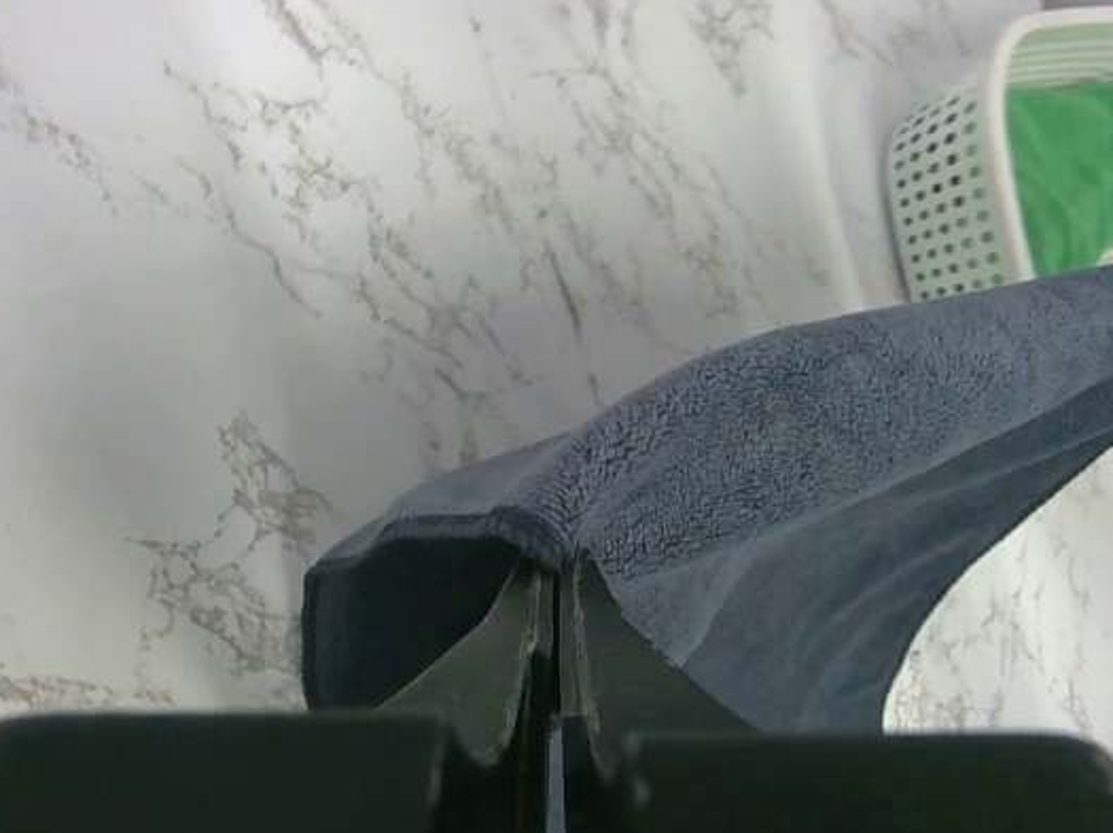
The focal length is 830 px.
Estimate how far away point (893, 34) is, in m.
0.52
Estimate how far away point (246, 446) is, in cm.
29.0
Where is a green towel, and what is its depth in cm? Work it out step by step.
Position in the image: (1088, 143)
Edges: (1081, 86), (1105, 252)
Size in the image = sqrt((1105 - 1081)^2 + (252 - 86)^2) = 168 px
Actual size: about 12.0 cm
Depth = focal length * actual size / size in the image = 830 * 12.0 / 168 = 59.3 cm
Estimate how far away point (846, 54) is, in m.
0.49
